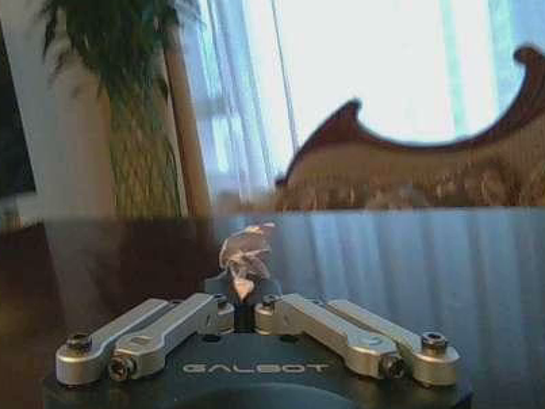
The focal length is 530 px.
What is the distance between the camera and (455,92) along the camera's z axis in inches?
90.28

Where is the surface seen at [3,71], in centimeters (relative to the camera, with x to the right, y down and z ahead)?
(-124.1, -61.4, 228.2)

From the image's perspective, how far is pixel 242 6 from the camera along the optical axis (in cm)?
265.3

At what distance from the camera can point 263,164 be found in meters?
2.825

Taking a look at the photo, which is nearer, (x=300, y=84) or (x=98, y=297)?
(x=98, y=297)

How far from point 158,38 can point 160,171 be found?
1.877 ft

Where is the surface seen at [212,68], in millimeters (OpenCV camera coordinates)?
(-324, -741, 2822)

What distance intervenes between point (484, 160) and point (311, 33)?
48.60 inches

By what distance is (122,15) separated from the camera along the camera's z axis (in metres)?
2.057

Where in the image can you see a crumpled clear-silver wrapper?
[244, 245]

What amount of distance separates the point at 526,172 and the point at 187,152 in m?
1.844

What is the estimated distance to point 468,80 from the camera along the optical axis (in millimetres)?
2257

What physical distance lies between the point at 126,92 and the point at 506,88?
1.549 meters

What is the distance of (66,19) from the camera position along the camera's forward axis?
2.118 m

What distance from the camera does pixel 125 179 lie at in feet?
7.263

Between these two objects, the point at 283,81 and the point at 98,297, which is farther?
the point at 283,81

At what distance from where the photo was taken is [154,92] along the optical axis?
2.289 metres

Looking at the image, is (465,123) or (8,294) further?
(465,123)
